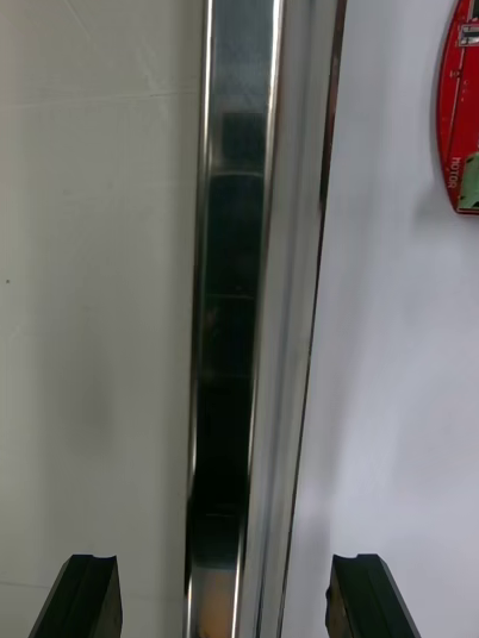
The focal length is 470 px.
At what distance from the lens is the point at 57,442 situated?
0.120 m

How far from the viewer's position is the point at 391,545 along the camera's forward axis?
119 mm

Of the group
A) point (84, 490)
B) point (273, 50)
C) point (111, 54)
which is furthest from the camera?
point (84, 490)

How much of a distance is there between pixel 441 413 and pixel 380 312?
1.13 inches

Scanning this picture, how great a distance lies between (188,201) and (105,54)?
0.112ft

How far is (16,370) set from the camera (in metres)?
0.116

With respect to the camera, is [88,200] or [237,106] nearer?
[237,106]

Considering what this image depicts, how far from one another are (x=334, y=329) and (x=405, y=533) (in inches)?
2.26

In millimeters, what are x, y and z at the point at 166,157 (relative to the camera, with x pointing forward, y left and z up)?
(103, 16, 35)

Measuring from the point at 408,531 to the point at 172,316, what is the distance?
0.264 ft

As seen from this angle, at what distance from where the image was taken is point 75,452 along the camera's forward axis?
0.120 m

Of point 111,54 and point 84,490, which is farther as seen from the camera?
point 84,490

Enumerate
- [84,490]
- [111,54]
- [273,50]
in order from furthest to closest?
[84,490]
[111,54]
[273,50]

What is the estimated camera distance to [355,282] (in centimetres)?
10.4

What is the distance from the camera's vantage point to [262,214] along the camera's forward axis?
0.073 metres

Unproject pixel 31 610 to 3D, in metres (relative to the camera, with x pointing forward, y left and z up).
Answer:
(0.134, 0.062, -0.087)

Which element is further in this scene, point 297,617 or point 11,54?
point 297,617

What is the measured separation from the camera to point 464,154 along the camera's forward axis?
9.6 centimetres

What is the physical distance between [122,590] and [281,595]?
0.152 ft

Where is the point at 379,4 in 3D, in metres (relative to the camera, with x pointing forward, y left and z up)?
(0.093, -0.027, 0.060)

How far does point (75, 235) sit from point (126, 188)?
16 millimetres

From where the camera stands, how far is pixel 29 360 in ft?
0.378

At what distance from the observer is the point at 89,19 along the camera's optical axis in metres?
0.097
